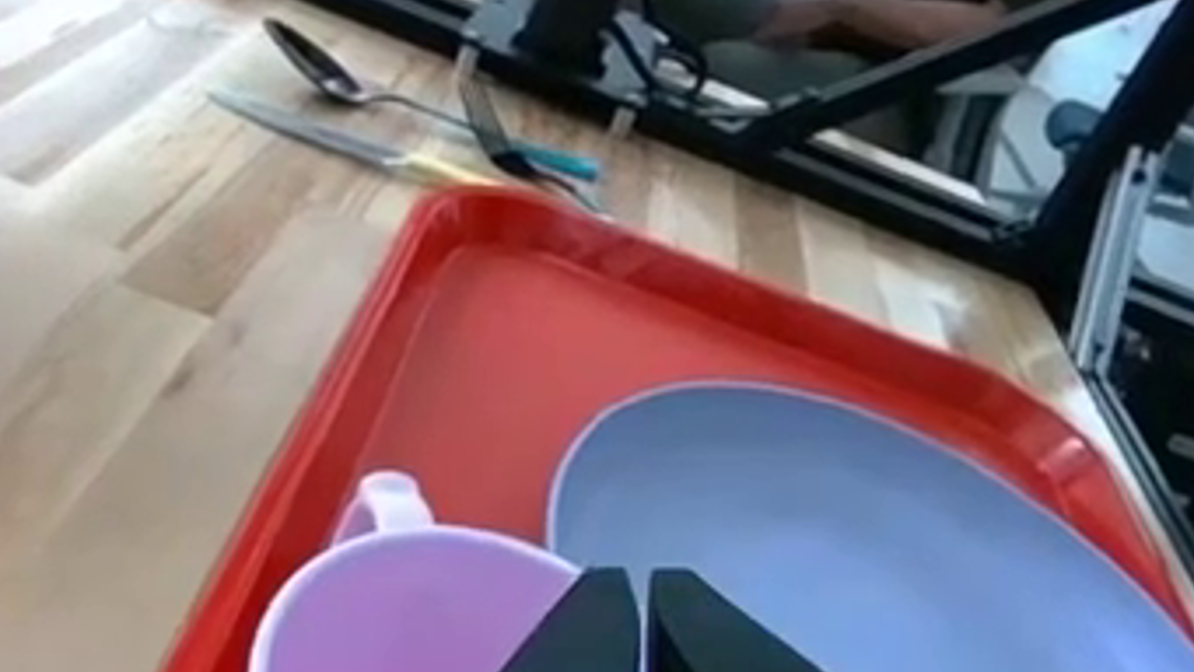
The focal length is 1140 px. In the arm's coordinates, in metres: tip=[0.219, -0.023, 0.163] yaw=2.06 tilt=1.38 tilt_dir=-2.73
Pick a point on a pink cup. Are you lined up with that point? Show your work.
Pink cup: at (393, 628)
Where the gripper would land if lowered straight down: below the picture
Error right in the picture ≈ -0.010 m
Error up in the picture ≈ 0.097 m
Picture right, in the arm's axes = (cos(yaw), sin(yaw)) = (cos(2.06), sin(2.06)) = (-0.470, 0.883)
Picture up, in the arm's axes = (-sin(yaw), cos(yaw)) = (-0.883, -0.470)
Move = error right * picture right + error up * picture up = -0.010 * (-0.470, 0.883) + 0.097 * (-0.883, -0.470) = (-0.081, -0.054) m
Goal = tip + move = (0.219, -0.023) + (-0.081, -0.054) = (0.138, -0.077) m
Distance to move = sqrt((-0.081)^2 + (-0.054)^2) = 0.097 m
Lined up (within 0.02 m)? 0.097 >= 0.02, so no
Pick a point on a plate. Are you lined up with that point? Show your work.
Plate: at (933, 586)
Where the gripper would land if lowered straight down: below the picture
Error right in the picture ≈ 0.199 m
Error up in the picture ≈ 0.255 m
Picture right, in the arm's axes = (cos(yaw), sin(yaw)) = (cos(2.06), sin(2.06)) = (-0.470, 0.883)
Picture up, in the arm's axes = (-sin(yaw), cos(yaw)) = (-0.883, -0.470)
Move = error right * picture right + error up * picture up = 0.199 * (-0.470, 0.883) + 0.255 * (-0.883, -0.470) = (-0.319, 0.056) m
Goal = tip + move = (0.219, -0.023) + (-0.319, 0.056) = (-0.100, 0.033) m
Distance to move = sqrt((-0.319)^2 + 0.056^2) = 0.324 m
Lined up (within 0.02 m)? 0.324 >= 0.02, so no
